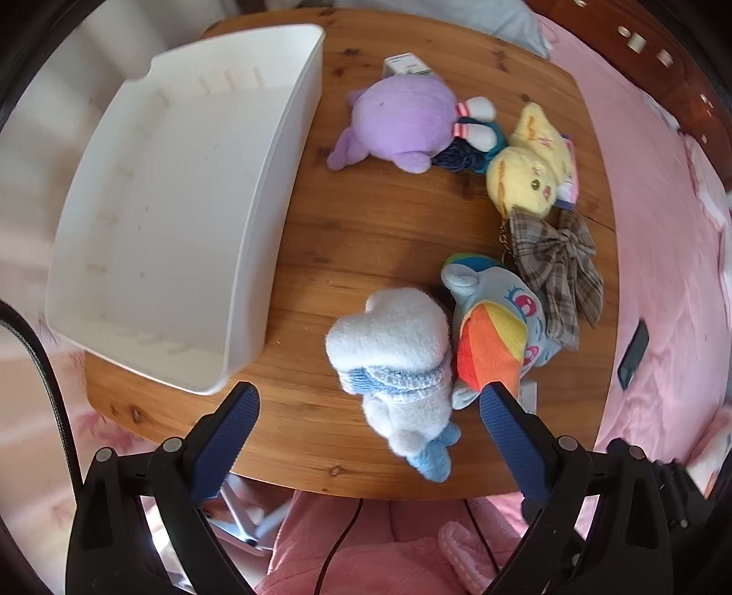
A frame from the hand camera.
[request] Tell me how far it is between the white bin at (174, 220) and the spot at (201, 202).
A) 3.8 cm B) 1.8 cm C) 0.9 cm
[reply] A
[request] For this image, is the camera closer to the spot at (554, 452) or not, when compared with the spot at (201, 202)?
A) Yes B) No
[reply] A
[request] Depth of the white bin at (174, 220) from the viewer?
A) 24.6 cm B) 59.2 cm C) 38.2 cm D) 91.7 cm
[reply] A
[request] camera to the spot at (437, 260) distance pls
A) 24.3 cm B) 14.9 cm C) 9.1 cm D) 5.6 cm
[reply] A
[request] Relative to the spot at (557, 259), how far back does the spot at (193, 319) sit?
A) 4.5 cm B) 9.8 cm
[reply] A
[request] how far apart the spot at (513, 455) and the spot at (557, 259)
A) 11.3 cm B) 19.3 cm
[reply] B
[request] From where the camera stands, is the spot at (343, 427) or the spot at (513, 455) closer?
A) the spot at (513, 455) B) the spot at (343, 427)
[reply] A
